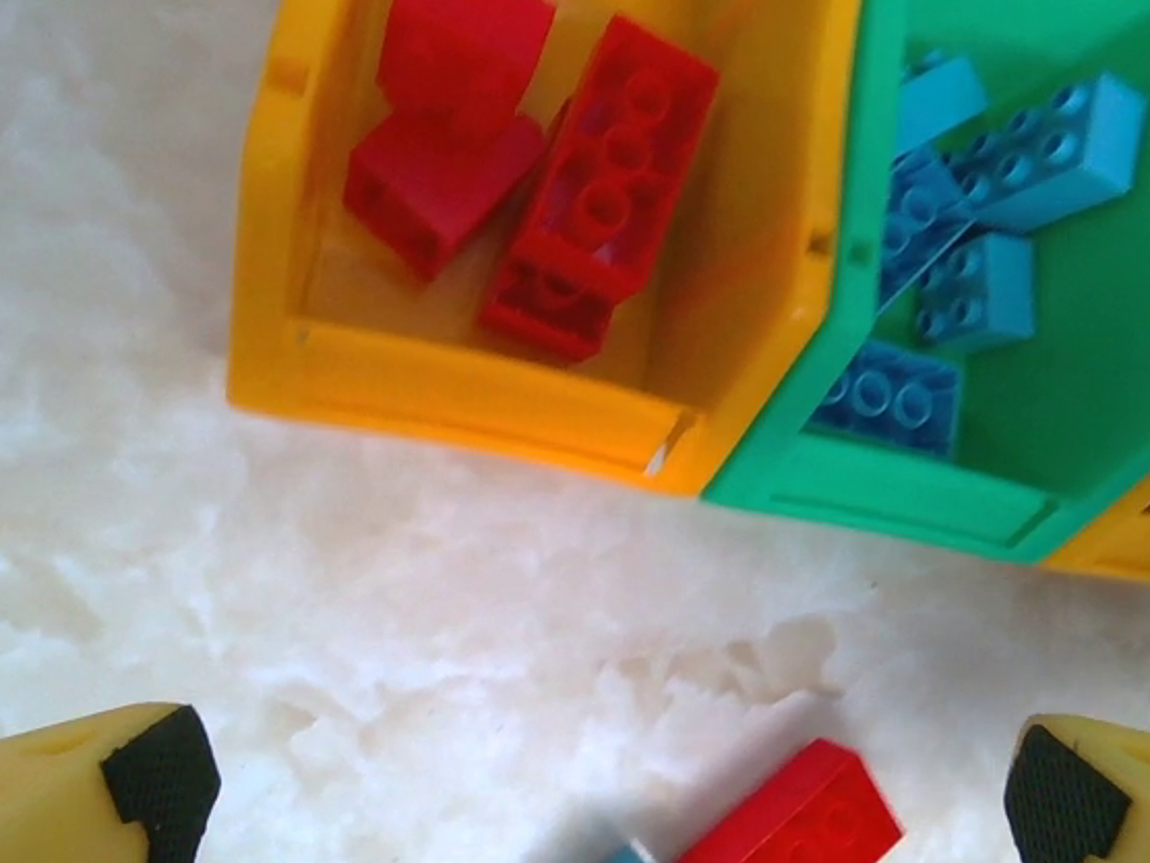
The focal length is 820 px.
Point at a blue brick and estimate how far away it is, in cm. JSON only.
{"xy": [1062, 158], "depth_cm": 23.5}
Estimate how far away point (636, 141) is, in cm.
20.4
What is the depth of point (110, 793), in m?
0.077
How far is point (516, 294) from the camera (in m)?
0.215
